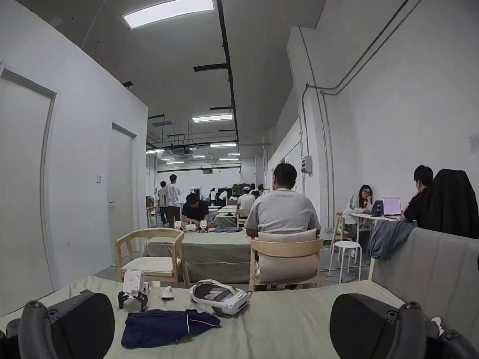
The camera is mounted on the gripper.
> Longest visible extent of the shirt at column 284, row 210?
around 0.49m
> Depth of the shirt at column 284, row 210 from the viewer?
around 1.31m
